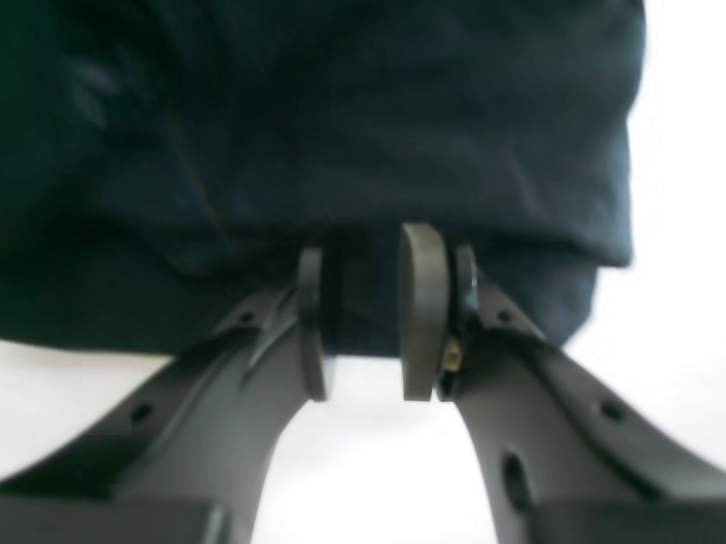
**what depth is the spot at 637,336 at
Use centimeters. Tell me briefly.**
Approximately 16.1 cm.

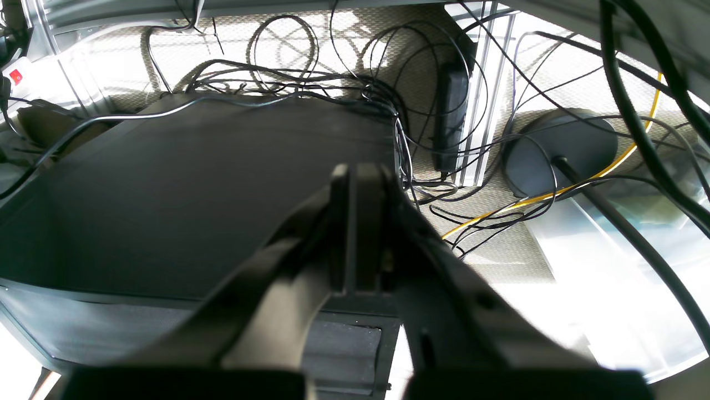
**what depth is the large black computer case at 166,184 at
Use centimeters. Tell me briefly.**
Approximately 36.8 cm.

